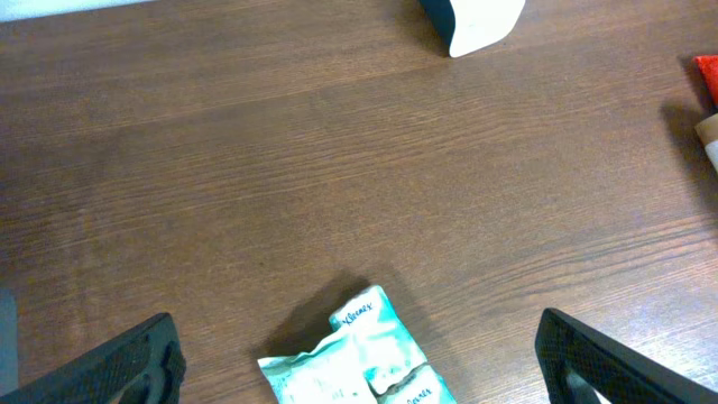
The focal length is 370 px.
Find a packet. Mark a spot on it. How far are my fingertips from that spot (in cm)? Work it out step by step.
Where the fingertips would meet: pixel (356, 332), depth ≈ 9.5 cm
Packet: pixel (389, 351), depth ≈ 30.1 cm
Ahead = object depth − fingertip depth = 30.1 − 9.5 = 20.6 cm
Right of the fingertips ≈ 2.5 cm
Down from the fingertips ≈ 8.9 cm
Straight-line distance = √(ahead² + right² + down²) = √(20.6² + 2.5² + 8.9²) = 22.6 cm
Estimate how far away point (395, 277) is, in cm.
34.6
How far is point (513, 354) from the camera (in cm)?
33.6
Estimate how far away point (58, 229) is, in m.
0.331
